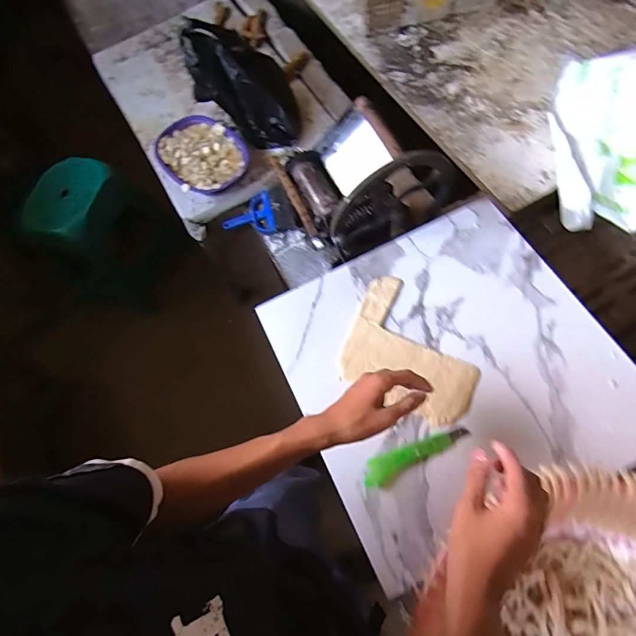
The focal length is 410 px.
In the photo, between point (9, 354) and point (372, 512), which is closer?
point (372, 512)

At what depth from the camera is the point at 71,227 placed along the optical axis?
4.636 feet

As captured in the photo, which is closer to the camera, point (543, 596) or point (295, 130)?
point (543, 596)

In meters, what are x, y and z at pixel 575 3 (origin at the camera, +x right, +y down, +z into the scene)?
(0.803, -0.980, 1.268)

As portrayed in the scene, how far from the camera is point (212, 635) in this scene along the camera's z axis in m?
0.297

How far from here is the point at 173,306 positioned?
1.781m

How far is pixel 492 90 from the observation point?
118.5 cm

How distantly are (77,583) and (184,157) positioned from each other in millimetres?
1155

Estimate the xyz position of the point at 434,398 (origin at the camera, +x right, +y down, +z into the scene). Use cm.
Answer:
(18.4, 12.7, 64.1)

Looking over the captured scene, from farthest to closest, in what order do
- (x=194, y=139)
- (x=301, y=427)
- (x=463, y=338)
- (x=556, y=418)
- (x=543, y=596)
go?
(x=194, y=139), (x=463, y=338), (x=556, y=418), (x=543, y=596), (x=301, y=427)

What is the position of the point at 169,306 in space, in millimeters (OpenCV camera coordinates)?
(-648, -52, 1776)

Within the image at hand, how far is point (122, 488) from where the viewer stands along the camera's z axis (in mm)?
331

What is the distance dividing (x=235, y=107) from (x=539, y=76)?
0.876 meters

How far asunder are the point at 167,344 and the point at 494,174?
4.782 ft

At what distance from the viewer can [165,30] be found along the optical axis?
1.558m

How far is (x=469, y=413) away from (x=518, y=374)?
103mm

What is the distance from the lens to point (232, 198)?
3.919 ft

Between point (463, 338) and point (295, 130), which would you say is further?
point (295, 130)

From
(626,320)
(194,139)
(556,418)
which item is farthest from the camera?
(194,139)

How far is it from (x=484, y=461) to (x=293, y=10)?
65.72 inches

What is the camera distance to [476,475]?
412 millimetres

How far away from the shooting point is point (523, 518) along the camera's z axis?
0.359 metres

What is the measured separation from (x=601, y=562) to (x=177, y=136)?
136.0 centimetres
